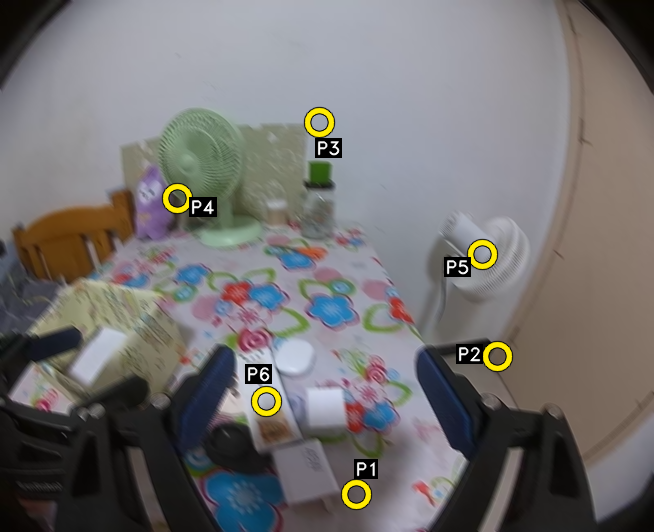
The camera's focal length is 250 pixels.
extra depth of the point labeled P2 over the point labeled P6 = 34.5 inches
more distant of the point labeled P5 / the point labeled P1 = the point labeled P5
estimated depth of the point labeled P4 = 25.1 inches
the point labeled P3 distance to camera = 22.8 inches
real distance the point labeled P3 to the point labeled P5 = 22.9 inches
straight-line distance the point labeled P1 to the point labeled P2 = 52.0 inches
